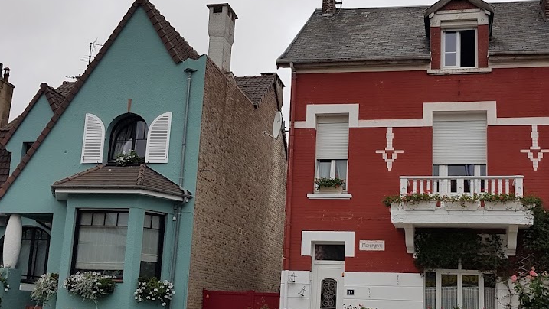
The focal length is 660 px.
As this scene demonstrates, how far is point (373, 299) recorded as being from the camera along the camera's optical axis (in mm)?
15647

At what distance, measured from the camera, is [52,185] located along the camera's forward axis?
17661 mm

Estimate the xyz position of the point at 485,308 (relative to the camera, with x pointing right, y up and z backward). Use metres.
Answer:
(5.00, -3.65, -15.18)

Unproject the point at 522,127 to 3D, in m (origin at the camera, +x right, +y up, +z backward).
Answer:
(6.10, 0.67, -15.91)

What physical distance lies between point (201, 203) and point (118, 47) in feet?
17.4

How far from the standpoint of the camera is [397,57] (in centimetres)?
1671

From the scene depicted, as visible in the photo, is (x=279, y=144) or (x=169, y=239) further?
(x=279, y=144)

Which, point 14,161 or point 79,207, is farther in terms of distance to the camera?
point 14,161

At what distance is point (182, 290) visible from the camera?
17653 millimetres

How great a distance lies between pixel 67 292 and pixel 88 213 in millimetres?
2142

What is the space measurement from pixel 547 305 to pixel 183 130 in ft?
34.3

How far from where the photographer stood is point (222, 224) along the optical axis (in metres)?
20.1

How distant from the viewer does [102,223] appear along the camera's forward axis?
17599mm

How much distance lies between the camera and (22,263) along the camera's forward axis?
811 inches

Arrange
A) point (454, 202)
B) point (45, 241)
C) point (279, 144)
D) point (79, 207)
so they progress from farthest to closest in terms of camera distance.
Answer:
point (279, 144), point (45, 241), point (79, 207), point (454, 202)

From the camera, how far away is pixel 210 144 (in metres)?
19.3

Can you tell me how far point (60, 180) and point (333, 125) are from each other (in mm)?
7766

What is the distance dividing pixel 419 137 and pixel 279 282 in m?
12.4

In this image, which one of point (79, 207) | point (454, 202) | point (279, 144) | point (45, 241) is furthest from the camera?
point (279, 144)

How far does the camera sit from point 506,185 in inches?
587

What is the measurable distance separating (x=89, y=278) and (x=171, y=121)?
15.9 ft

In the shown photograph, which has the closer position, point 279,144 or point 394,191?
point 394,191

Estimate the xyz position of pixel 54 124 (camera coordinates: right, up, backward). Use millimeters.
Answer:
(-6536, 891, -20019)
